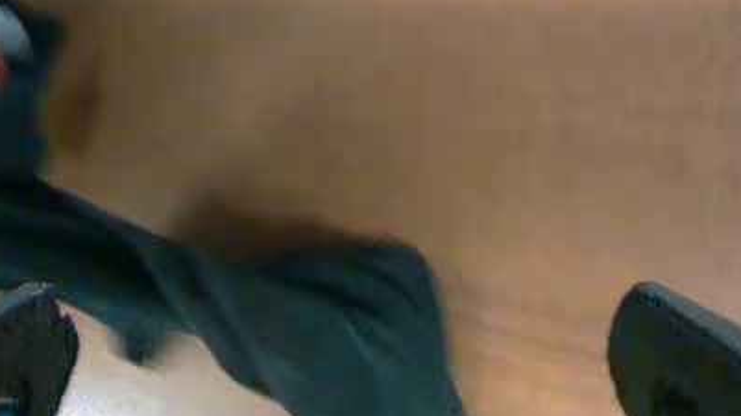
Input: How far away from the viewer does the dark cloth at pixel x=357, y=372 sit?
a. 41 cm
b. 68 cm
Output: a
Input: Is the dark cloth at pixel x=357, y=372 positioned to the left or right of the gripper in this frame?
a. right
b. left
Output: a
